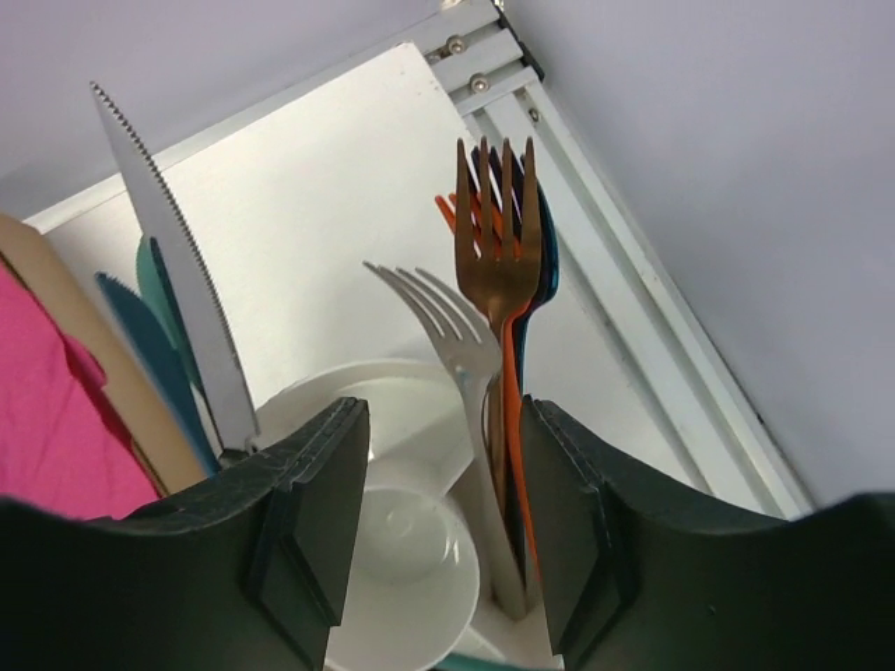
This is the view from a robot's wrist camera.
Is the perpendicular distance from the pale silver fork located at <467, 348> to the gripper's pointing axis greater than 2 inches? No
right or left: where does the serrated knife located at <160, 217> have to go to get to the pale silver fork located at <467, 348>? right
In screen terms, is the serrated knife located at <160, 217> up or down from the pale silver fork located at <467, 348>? up
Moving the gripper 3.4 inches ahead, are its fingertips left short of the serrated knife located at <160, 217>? No
